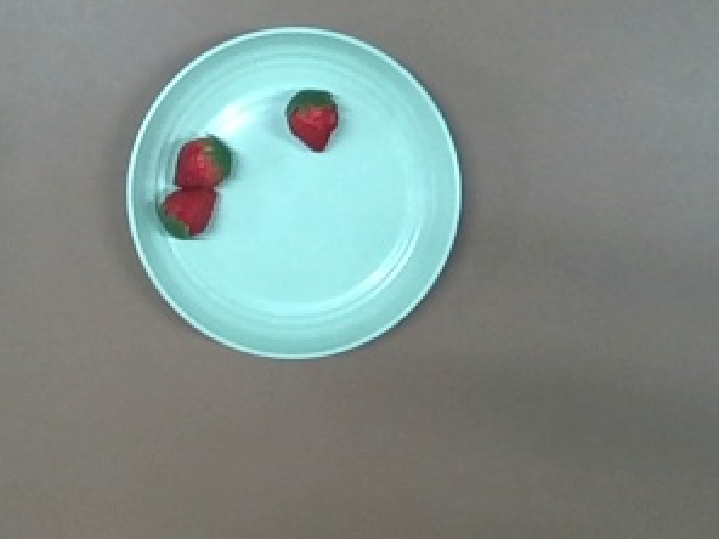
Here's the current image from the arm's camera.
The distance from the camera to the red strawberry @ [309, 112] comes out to 54.6 cm.
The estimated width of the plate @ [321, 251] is 19.8 cm.
